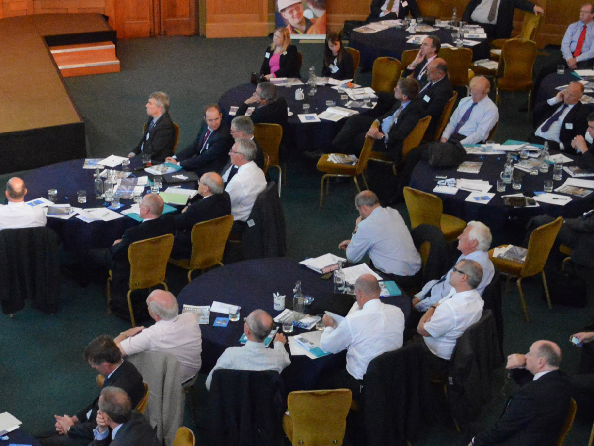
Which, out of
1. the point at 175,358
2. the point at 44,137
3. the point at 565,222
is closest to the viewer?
the point at 175,358

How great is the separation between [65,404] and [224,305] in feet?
4.72

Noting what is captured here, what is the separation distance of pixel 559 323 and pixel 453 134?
2.60m

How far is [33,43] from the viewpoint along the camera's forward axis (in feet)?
54.7

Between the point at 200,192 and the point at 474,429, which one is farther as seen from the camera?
the point at 200,192

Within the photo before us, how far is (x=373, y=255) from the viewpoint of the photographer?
953cm

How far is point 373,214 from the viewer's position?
371 inches

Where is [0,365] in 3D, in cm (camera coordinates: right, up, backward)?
(-226, -109, -967)

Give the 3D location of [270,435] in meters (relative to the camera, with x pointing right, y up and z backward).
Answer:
(-0.17, -1.34, -8.17)

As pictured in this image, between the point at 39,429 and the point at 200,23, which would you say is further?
the point at 200,23

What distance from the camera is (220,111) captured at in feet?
39.8

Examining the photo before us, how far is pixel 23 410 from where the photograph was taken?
9043mm

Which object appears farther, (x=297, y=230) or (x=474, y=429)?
(x=297, y=230)

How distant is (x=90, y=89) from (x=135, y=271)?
6734 mm

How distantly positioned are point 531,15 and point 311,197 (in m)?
5.07

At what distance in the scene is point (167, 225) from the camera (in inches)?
409

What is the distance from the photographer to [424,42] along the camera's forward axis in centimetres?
1404

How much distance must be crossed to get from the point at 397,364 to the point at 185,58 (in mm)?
10084

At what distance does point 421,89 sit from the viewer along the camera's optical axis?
1315 cm

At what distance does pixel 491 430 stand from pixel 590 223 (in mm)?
3198

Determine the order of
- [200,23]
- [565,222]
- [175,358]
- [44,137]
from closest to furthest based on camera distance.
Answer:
[175,358], [565,222], [44,137], [200,23]

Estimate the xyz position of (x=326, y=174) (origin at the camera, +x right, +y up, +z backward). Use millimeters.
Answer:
(272, 463, -12589)

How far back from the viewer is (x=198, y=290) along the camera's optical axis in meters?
9.08
